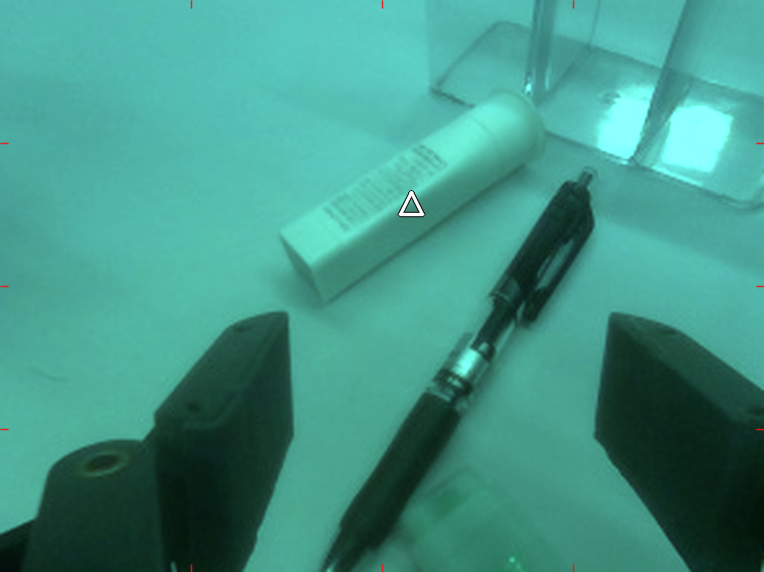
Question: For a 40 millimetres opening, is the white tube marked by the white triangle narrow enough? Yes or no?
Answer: Yes.

